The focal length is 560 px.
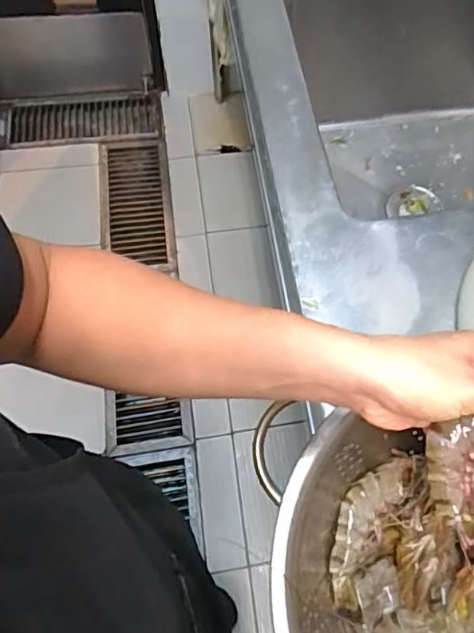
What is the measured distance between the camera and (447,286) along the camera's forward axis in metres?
0.63

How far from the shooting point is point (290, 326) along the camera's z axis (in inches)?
14.10

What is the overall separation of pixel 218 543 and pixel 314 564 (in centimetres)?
90.7

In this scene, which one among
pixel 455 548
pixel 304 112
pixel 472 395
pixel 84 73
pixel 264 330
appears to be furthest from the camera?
pixel 84 73

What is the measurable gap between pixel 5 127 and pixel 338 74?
119.7 cm

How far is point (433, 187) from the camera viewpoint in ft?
3.71

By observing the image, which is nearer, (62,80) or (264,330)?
(264,330)

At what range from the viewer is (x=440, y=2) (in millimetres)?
983

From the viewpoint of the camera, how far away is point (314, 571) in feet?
1.57

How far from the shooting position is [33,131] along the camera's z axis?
188.9cm

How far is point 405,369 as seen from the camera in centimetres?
33.6

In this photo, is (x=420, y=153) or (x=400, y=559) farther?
(x=420, y=153)

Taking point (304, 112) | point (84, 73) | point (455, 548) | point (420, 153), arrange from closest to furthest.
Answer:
point (455, 548) → point (304, 112) → point (420, 153) → point (84, 73)

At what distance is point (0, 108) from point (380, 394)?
1.89 m

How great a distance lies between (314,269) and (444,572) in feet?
1.13

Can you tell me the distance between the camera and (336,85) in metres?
1.14

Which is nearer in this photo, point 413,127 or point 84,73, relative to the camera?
point 413,127

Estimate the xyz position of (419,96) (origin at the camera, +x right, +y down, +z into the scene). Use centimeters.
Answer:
(40.2, -48.1, 117.6)

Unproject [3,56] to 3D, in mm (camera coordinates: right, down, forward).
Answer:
(-694, -785, 1734)

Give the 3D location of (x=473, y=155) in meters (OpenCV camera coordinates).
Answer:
(0.514, -0.349, 1.154)

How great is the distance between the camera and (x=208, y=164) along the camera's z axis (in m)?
1.81

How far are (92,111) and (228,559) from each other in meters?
1.45
